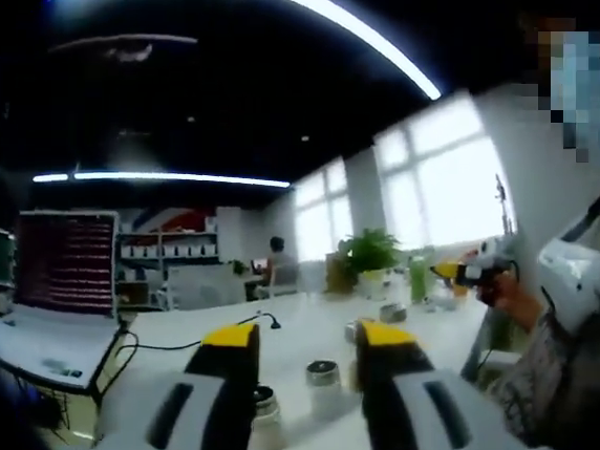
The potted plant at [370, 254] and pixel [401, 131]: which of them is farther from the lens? I'd go with pixel [401, 131].
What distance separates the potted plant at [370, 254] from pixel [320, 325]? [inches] Approximately 22.4 in.
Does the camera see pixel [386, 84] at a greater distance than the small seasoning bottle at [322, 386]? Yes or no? Yes
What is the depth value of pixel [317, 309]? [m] 0.922 m or so.
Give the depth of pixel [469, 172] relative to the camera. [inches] Roughly 73.4 in.
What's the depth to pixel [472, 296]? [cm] 60.1 cm.
